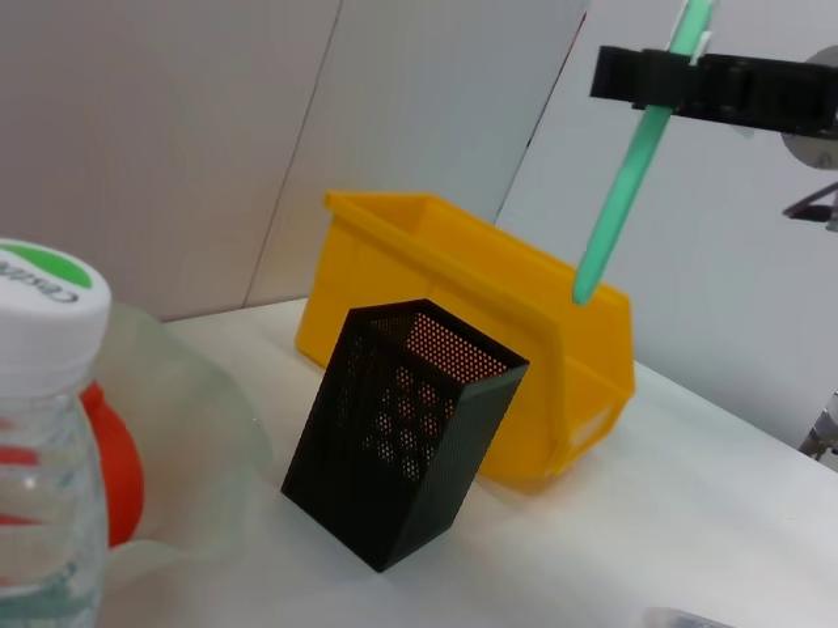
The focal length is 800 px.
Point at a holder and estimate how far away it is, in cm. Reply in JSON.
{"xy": [400, 424], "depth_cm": 37.3}
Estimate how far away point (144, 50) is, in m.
0.423
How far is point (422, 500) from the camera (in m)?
0.381
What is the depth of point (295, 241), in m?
0.622
